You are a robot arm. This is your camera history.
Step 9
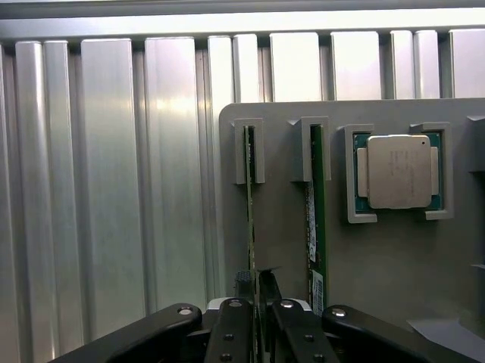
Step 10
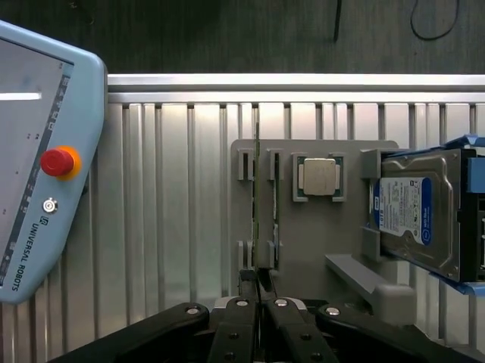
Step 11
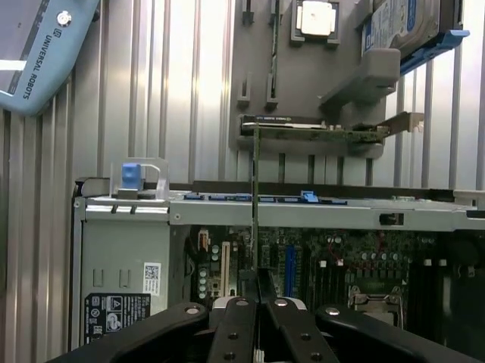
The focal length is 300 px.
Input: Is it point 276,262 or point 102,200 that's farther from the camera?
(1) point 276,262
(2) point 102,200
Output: 1
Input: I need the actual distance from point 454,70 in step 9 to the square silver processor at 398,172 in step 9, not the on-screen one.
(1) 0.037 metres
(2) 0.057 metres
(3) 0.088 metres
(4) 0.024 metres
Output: 3
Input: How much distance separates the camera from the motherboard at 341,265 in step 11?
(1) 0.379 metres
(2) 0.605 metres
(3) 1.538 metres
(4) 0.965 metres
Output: 1
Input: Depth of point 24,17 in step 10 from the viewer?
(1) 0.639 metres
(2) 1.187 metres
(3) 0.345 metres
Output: 2
